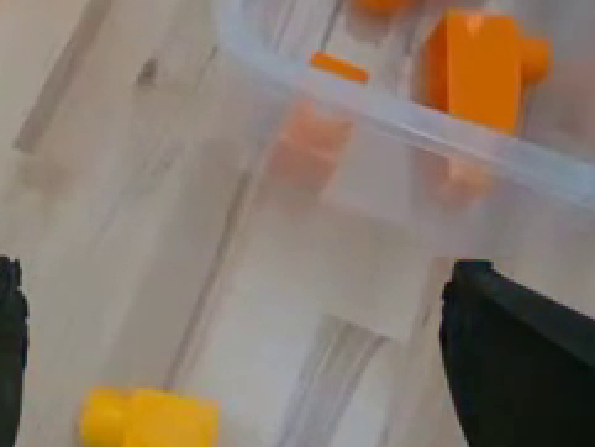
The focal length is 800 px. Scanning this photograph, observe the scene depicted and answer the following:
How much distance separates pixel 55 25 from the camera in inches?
16.49

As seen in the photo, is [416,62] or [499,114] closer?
[499,114]

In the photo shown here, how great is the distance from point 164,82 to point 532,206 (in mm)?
202

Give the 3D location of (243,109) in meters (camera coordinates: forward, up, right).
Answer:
(0.424, 0.061, -0.030)

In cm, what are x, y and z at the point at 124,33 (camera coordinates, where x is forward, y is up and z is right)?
(42.5, 10.4, -9.5)

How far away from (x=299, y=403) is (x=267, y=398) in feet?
0.049

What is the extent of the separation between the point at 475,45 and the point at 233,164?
136mm

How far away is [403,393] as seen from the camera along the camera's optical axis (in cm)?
39.6

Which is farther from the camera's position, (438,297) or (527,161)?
(438,297)

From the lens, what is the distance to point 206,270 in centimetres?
39.6

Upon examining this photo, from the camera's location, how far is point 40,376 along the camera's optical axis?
0.366m

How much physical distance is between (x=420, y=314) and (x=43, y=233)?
19.0 centimetres

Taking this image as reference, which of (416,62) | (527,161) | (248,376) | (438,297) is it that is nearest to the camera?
(527,161)

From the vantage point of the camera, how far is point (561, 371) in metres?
0.084

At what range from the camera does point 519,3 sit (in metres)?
0.474

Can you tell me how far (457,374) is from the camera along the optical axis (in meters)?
0.106

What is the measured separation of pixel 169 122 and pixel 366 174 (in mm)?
106

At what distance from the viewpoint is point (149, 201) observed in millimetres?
400

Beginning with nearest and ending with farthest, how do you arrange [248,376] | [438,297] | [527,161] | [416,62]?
1. [527,161]
2. [248,376]
3. [438,297]
4. [416,62]

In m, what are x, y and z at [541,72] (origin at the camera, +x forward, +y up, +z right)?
(0.440, 0.080, 0.126)

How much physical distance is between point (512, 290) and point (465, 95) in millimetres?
324

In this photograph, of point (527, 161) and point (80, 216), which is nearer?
point (527, 161)

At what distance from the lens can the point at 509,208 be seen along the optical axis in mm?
435
